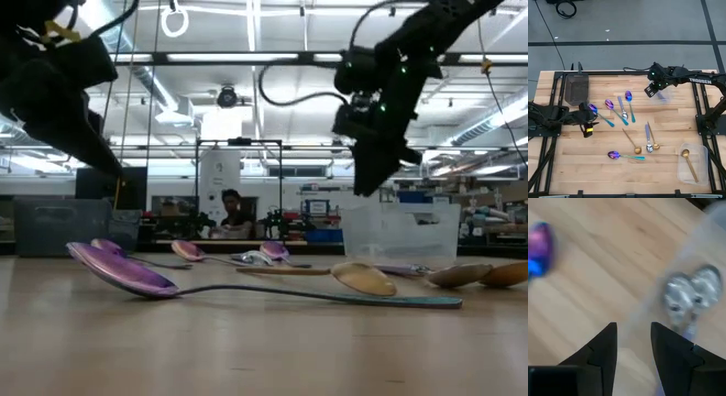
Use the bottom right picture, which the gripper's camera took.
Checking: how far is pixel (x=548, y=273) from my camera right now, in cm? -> 21.7 centimetres
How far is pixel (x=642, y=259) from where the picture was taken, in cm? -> 21.4 centimetres
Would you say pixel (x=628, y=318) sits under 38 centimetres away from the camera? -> Yes
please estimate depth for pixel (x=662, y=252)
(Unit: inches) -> 8.4 inches
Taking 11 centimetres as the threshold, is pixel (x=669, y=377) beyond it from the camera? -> No
